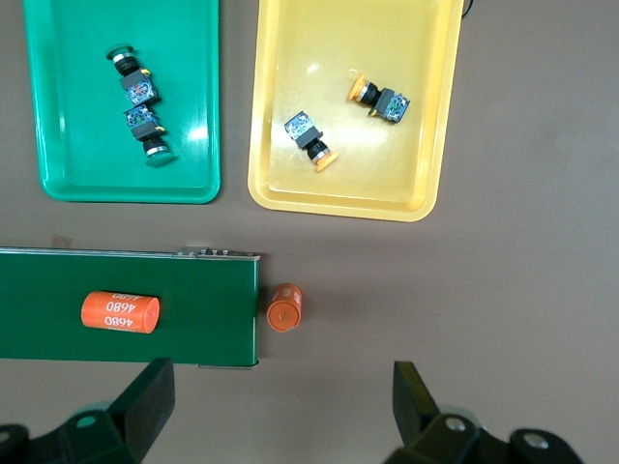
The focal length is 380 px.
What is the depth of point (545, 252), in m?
0.567
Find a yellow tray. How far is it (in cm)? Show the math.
Location: (314, 45)
Edges: (253, 97), (447, 111)
Span in pixels = sqrt((447 - 253)^2 + (111 - 97)^2) = 195 px
Real span ≈ 26.4 cm
Distance from the camera = focal length * real span / span in pixels = 380 * 26.4 / 195 = 51.4 cm
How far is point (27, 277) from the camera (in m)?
0.492
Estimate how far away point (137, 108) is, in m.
0.505
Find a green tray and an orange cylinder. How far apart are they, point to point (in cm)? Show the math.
Green tray: at (91, 157), depth ≈ 53.9 cm
Orange cylinder: at (106, 309), depth ≈ 47.9 cm
Difference across the image ≈ 21.7 cm
Depth difference = 53.9 - 47.9 = 6.0 cm
Straight-line distance = sqrt(difference across the image^2 + depth difference^2) = sqrt(21.7^2 + 6.0^2) = 22.5 cm
